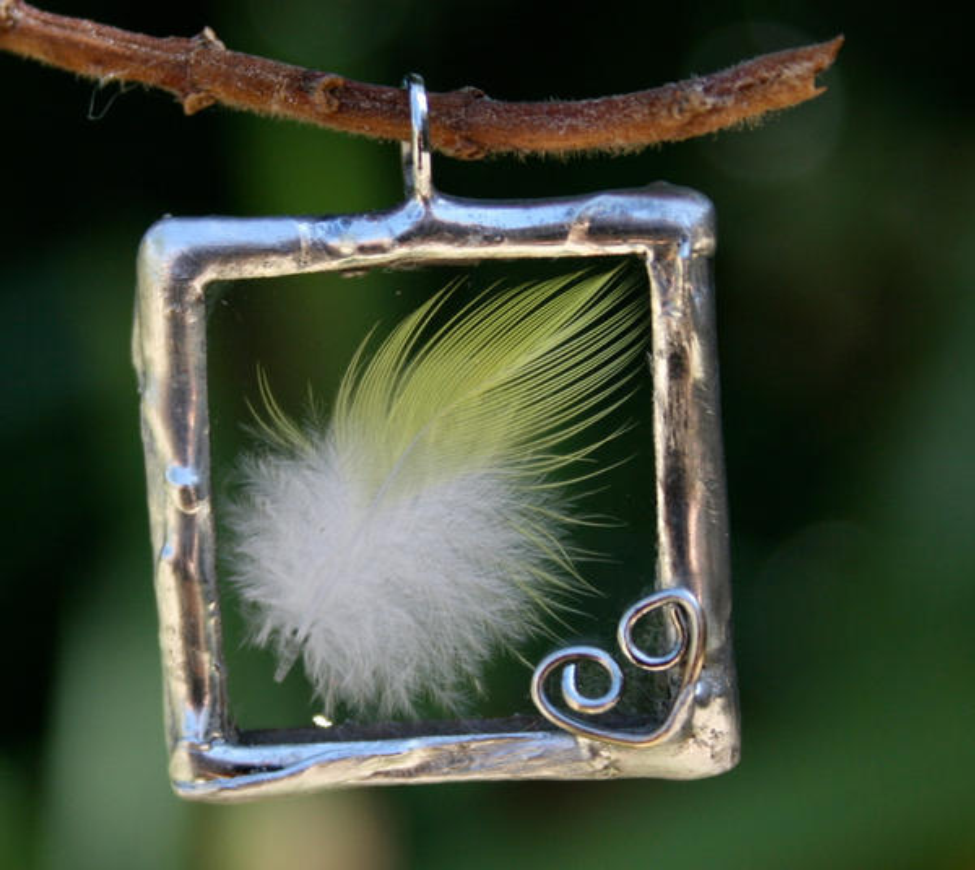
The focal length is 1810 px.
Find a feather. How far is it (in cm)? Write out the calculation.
Position in the image: (433, 491)
Endpoints: (283, 674), (615, 270)
Apparent size = √((615 − 283)² + (674 − 270)²) = 523 px
Physical size ≈ 2.8 cm
Distance = focal length × physical size ÷ apparent size = 1810 × 2.8 ÷ 523 = 9.7 cm
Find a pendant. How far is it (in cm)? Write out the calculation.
Position in the image: (485, 462)
Endpoints: (416, 779), (421, 87)
Apparent size = √((421 − 416)² + (779 − 87)²) = 692 px
Physical size ≈ 3.6 cm
Distance = focal length × physical size ÷ apparent size = 1810 × 3.6 ÷ 692 = 9.4 cm
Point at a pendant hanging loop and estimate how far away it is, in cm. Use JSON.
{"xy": [418, 143], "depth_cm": 9.2}
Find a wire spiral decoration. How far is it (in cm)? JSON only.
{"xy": [637, 657], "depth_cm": 9.2}
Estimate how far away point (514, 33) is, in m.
0.112
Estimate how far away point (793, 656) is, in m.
0.110
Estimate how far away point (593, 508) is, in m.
0.096
